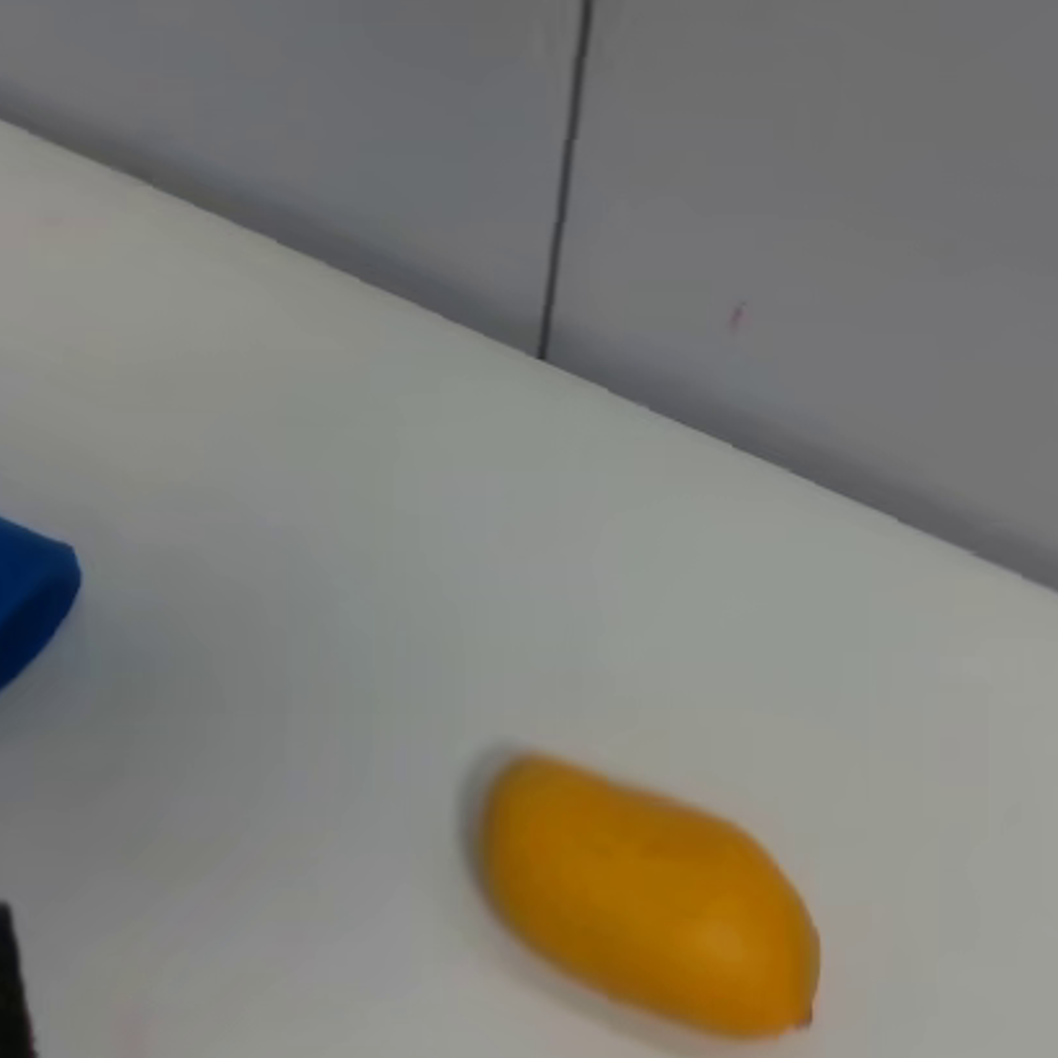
Jaw opening for the mango?
A. 6.3cm
B. 3.0cm
=> A
How long is the mango physically?
A. 22.1cm
B. 15.8cm
C. 11.3cm
=> C
From the camera, how far is the mango?
A. 47.6cm
B. 81.7cm
C. 140.5cm
=> A
